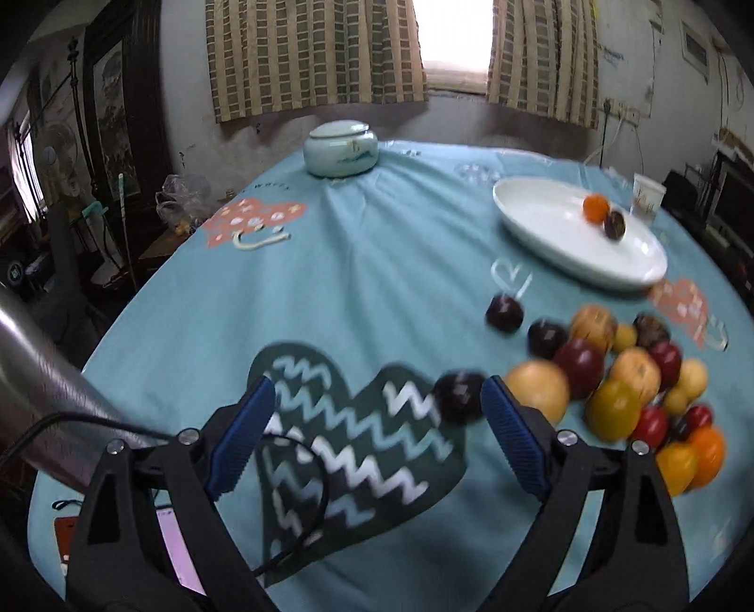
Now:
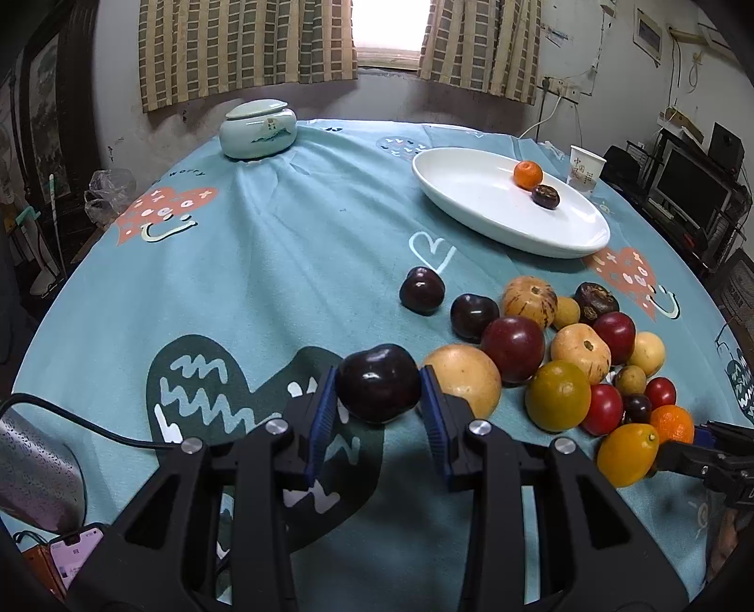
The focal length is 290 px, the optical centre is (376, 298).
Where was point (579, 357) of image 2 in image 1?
[633, 379]
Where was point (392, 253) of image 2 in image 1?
[477, 278]
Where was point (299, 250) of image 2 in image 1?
[393, 270]
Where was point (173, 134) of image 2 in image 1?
[246, 145]
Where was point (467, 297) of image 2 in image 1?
[542, 322]
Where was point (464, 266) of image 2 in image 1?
[539, 293]
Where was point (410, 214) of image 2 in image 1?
[491, 242]
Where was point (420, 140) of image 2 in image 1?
[495, 168]
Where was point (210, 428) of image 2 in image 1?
[310, 422]
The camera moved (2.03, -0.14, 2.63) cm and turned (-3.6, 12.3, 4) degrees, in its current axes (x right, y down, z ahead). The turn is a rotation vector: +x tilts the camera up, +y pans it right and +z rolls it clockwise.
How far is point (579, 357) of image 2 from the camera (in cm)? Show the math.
Same point in image 1: (633, 379)
Lens distortion: too large to triangulate
Estimated depth ≈ 14.2 cm
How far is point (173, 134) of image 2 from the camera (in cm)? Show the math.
Same point in image 1: (246, 145)
Lens distortion: too large to triangulate
Estimated depth ≈ 84.6 cm
